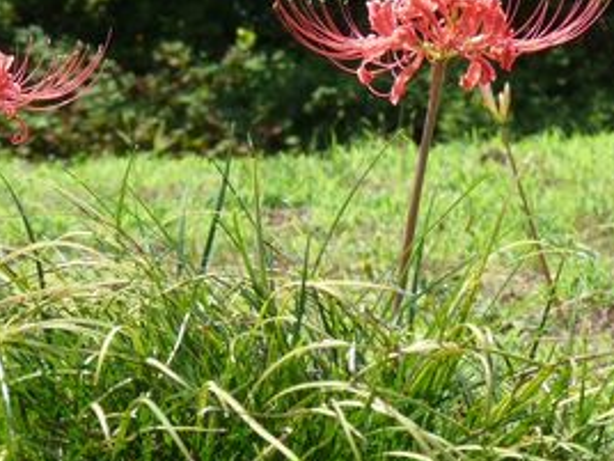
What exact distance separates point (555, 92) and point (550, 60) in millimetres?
200

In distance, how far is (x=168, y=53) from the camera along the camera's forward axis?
12.0 m

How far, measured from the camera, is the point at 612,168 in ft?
29.7

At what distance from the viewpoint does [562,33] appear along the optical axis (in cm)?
386

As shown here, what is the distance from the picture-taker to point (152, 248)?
13.0ft

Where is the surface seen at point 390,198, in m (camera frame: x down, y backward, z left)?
(-0.11, -8.34, -0.29)

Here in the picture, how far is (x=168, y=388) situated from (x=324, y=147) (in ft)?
25.7

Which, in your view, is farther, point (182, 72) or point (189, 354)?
point (182, 72)

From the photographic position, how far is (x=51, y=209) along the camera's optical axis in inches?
315

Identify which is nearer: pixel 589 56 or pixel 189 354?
pixel 189 354

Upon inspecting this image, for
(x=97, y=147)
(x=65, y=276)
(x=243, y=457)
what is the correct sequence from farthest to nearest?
1. (x=97, y=147)
2. (x=65, y=276)
3. (x=243, y=457)

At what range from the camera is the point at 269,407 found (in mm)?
3118

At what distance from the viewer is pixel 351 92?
1123 cm

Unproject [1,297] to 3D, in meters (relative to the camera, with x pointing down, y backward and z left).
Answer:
(0.10, -3.51, 0.45)

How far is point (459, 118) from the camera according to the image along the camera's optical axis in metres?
10.8

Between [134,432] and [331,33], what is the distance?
46.9 inches

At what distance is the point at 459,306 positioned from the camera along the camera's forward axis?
359cm

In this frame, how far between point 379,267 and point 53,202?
178cm

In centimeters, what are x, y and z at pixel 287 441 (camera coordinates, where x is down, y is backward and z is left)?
(28, -314, 3)

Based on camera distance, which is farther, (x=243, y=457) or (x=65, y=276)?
(x=65, y=276)

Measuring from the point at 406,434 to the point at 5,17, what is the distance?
9.38 metres

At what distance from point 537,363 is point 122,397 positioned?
59 cm

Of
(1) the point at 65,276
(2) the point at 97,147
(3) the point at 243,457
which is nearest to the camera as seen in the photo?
(3) the point at 243,457
